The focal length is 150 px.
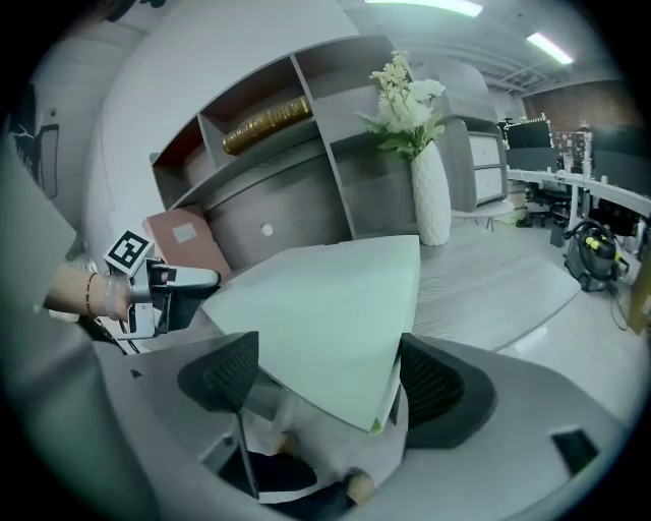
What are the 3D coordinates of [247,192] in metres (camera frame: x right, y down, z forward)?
(-0.280, -0.240, 0.483)

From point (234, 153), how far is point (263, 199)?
0.201m

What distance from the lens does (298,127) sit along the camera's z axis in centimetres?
28.6

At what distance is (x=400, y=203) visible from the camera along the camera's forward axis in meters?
0.451

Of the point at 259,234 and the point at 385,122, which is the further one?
the point at 259,234

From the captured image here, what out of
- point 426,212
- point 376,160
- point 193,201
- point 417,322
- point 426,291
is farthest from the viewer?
point 193,201

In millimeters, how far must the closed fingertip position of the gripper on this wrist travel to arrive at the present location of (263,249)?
543

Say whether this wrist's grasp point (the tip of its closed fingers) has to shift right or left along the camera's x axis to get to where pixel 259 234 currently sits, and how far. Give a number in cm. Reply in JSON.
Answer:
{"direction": "left", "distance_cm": 24.8}

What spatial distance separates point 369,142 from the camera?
1.152ft

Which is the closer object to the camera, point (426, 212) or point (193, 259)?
point (426, 212)

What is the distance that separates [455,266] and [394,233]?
0.745ft

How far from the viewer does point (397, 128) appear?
0.194m

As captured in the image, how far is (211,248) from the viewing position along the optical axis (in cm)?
52.8

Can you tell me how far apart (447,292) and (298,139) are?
48.3cm

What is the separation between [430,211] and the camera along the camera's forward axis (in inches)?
9.83

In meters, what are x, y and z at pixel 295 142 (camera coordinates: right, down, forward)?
(-0.090, -0.338, 0.373)

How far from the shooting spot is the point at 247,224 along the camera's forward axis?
0.539m

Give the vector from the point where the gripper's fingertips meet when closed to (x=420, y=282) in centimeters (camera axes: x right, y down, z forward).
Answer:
(14.7, -2.1, 10.1)

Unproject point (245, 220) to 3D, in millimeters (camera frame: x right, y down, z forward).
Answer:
(-307, -153, 532)

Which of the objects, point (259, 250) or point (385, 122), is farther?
point (259, 250)

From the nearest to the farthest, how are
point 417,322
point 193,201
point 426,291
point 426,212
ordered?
point 417,322 → point 426,291 → point 426,212 → point 193,201

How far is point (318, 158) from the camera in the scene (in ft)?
1.371

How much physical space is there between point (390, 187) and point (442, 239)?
9.97 inches

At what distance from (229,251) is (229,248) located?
0.62 inches

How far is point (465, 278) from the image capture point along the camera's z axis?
176 millimetres

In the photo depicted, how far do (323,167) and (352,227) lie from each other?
224mm
